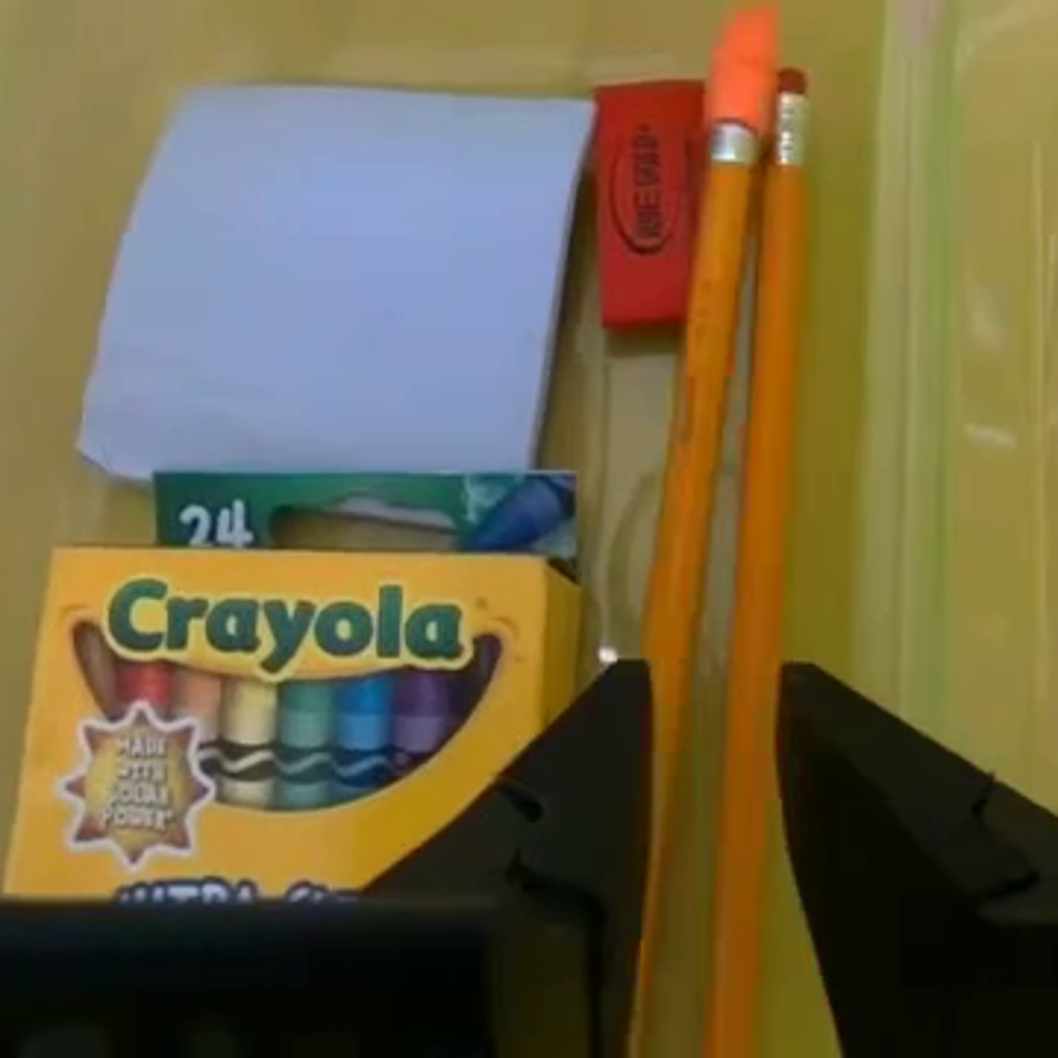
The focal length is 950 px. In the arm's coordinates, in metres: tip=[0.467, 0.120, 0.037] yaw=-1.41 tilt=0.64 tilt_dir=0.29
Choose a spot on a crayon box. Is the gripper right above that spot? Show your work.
Crayon box: at (289, 721)
Going straight down, the gripper lands at: (725, 719)
Gap right in the picture ≈ -0.058 m
Gap up in the picture ≈ -0.002 m
Picture right, in the arm's axes = (cos(yaw), sin(yaw)) = (cos(-1.41), sin(-1.41)) = (0.160, -0.987)
Picture up, in the arm's axes = (-sin(yaw), cos(yaw)) = (0.987, 0.160)
Move = gap right × picture right + gap up × picture up = -0.058 × (0.160, -0.987) + (-0.002) × (0.987, 0.160) = (-0.011, 0.057) m
Target = tip + move = (0.467, 0.120) + (-0.011, 0.057) = (0.456, 0.177) m
Distance to move = √((-0.011)² + 0.057²) = 0.058 m
Lined up (within 0.02 m)? 0.058 ≥ 0.02, so no
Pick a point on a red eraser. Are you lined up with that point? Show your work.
Red eraser: at (648, 201)
Going straight down, the gripper lands at: (725, 719)
Gap right in the picture ≈ -0.011 m
Gap up in the picture ≈ 0.087 m
Picture right, in the arm's axes = (cos(yaw), sin(yaw)) = (cos(-1.41), sin(-1.41)) = (0.160, -0.987)
Picture up, in the arm's axes = (-sin(yaw), cos(yaw)) = (0.987, 0.160)
Move = gap right × picture right + gap up × picture up = -0.011 × (0.160, -0.987) + 0.087 × (0.987, 0.160) = (0.084, 0.025) m
Target = tip + move = (0.467, 0.120) + (0.084, 0.025) = (0.551, 0.145) m
Distance to move = √(0.084² + 0.025²) = 0.088 m
Lined up (within 0.02 m)? 0.088 ≥ 0.02, so no
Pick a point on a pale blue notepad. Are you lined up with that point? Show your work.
Pale blue notepad: at (339, 271)
Going straight down, the gripper lands at: (725, 719)
Gap right in the picture ≈ -0.063 m
Gap up in the picture ≈ 0.074 m
Picture right, in the arm's axes = (cos(yaw), sin(yaw)) = (cos(-1.41), sin(-1.41)) = (0.160, -0.987)
Picture up, in the arm's axes = (-sin(yaw), cos(yaw)) = (0.987, 0.160)
Move = gap right × picture right + gap up × picture up = -0.063 × (0.160, -0.987) + 0.074 × (0.987, 0.160) = (0.063, 0.074) m
Target = tip + move = (0.467, 0.120) + (0.063, 0.074) = (0.530, 0.194) m
Distance to move = √(0.063² + 0.074²) = 0.097 m
Lined up (within 0.02 m)? 0.097 ≥ 0.02, so no
